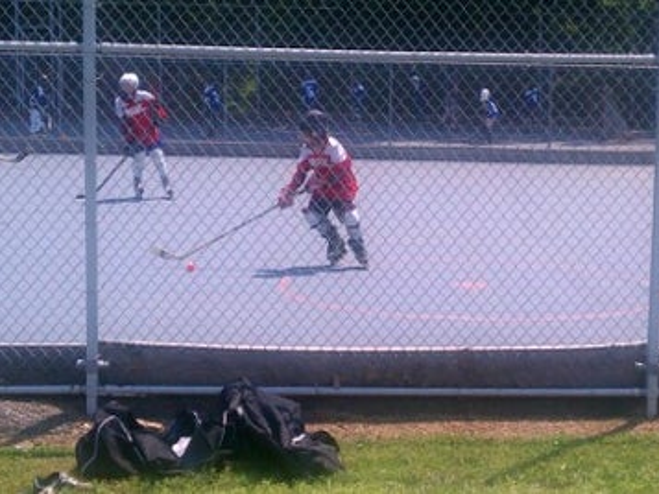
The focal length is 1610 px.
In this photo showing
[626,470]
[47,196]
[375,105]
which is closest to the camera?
[626,470]

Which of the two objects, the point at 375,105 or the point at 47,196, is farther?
the point at 47,196

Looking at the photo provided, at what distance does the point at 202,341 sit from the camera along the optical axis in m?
9.19

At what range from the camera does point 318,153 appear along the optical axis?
12.5 metres

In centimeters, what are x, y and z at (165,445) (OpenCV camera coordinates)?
(-67, 81, 661)

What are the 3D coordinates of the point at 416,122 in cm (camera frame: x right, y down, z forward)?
(71, -103, 1322)

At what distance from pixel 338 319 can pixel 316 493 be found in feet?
14.0

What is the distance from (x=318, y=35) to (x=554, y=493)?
9904mm

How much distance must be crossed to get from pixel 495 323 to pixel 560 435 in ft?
10.4

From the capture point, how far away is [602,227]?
55.6 feet

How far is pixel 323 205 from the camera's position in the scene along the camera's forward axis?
42.8 ft

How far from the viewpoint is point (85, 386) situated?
745 centimetres

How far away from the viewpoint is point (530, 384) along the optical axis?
7.58 meters

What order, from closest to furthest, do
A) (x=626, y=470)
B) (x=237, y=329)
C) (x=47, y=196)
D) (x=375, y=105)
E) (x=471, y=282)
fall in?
(x=626, y=470) → (x=237, y=329) → (x=471, y=282) → (x=375, y=105) → (x=47, y=196)

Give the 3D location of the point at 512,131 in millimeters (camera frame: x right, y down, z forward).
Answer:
(1569, -992, 13768)

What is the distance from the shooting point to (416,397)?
7.61 m

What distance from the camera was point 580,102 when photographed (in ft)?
44.5

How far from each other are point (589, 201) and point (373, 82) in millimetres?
4842

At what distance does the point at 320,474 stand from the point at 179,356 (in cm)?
126

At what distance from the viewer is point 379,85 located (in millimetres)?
14788

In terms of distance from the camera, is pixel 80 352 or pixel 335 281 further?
pixel 335 281

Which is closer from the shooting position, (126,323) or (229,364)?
(229,364)

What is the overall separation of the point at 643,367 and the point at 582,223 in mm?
9357
